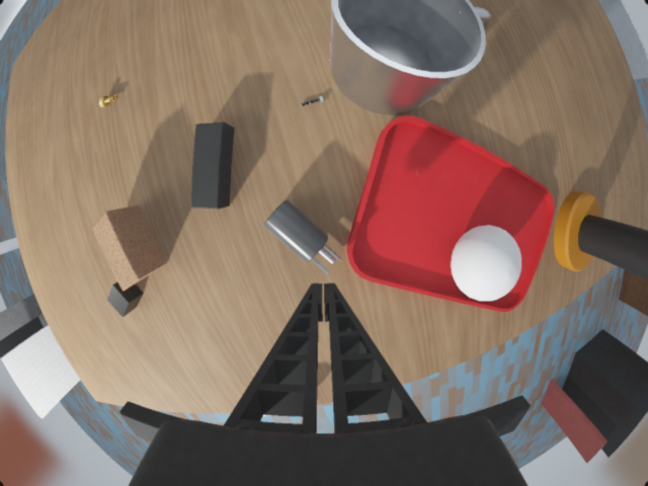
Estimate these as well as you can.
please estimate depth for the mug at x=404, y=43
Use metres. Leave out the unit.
0.147

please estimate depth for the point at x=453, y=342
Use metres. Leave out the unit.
0.213

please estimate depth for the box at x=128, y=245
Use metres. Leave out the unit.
0.155

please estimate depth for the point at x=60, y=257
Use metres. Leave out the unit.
0.197

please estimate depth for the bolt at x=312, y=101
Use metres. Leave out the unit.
0.162

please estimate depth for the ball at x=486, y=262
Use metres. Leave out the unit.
0.138

